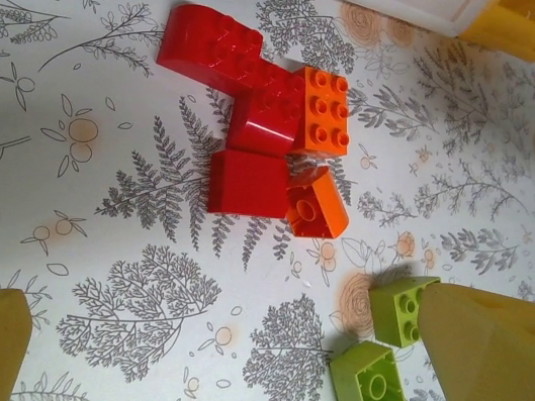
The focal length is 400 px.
After flipping this image so left swaps with right, is the yellow bin at 507,25 on the left or right?
Left
Suppose the image is cut down the middle and the two halves trade places. Would the part of the yellow bin at 507,25 then sit in the left-hand half?
Yes
